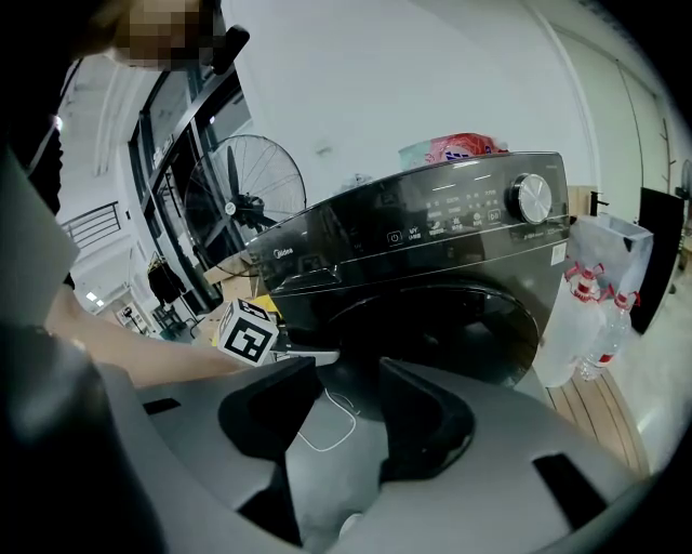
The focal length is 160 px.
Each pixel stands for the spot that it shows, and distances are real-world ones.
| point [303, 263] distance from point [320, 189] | 32 inches |
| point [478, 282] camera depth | 8 inches |
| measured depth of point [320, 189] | 36 inches |
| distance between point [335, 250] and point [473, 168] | 8 inches |
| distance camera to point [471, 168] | 6 inches |
